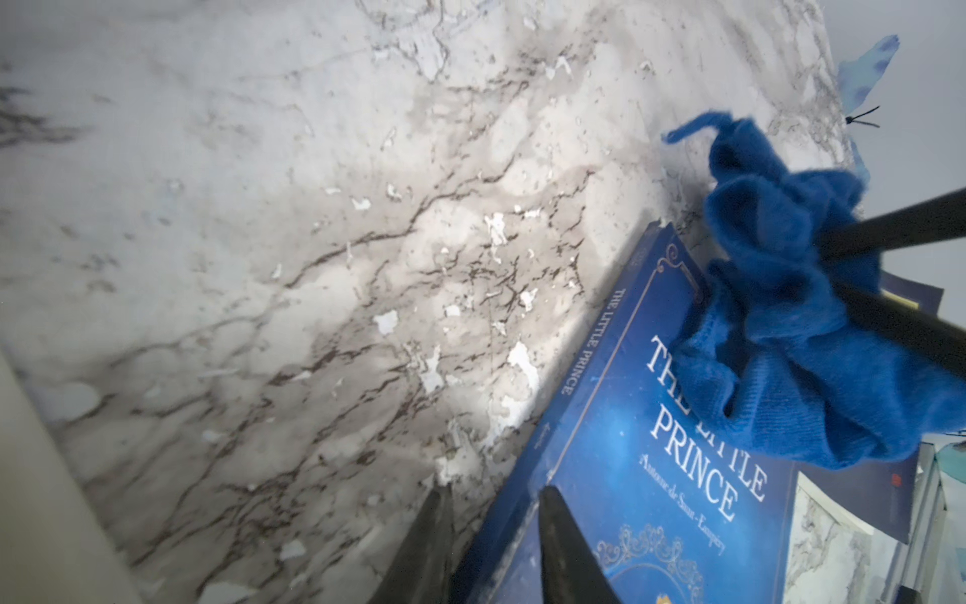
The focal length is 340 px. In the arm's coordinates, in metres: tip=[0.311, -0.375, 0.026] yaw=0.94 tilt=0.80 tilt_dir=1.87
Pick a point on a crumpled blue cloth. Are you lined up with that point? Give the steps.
Crumpled blue cloth: pixel (783, 313)
Spot straight below the gripper: (479, 493)
Gap right in the image ~ 0.102 m
Gap up in the image ~ 0.051 m
Image right, in the arm's axes = (cos(yaw), sin(yaw)) = (cos(0.94), sin(0.94)) = (0.590, 0.808)
Image up, in the arm's axes = (-sin(yaw), cos(yaw)) = (-0.808, 0.590)
Move = gap right * image right + gap up * image up = 0.102 * (0.590, 0.808) + 0.051 * (-0.808, 0.590) = (0.019, 0.113) m
Target = tip + move = (0.311, -0.375) + (0.019, 0.113) = (0.330, -0.262) m
Distance to move = sqrt(0.019**2 + 0.113**2) = 0.115 m
Lined up (within 0.02 m)? 0.115 >= 0.02, so no
